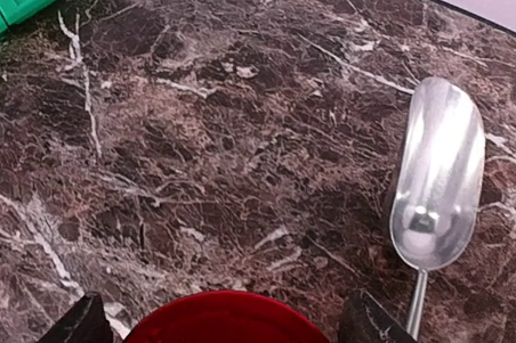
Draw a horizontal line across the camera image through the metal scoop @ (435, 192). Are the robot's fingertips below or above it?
In the camera image, the robot's fingertips are below the metal scoop @ (435, 192).
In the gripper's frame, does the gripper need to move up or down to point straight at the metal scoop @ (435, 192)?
You'd move down.
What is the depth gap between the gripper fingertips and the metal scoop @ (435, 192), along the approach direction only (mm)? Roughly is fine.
Close to 97mm.
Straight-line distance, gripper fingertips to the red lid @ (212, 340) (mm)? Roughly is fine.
10mm away.
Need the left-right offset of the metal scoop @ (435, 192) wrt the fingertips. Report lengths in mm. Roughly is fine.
Close to 119mm to the right.
